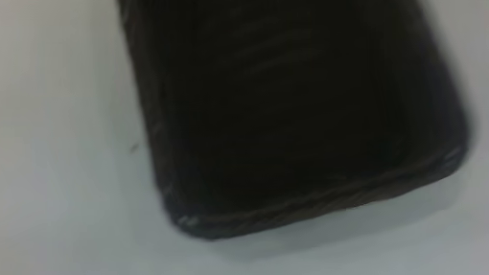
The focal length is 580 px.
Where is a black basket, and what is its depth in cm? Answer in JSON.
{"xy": [291, 88], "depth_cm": 45.3}
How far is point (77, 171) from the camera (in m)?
0.496
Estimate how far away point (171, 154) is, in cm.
36.4
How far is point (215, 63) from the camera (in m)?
0.472
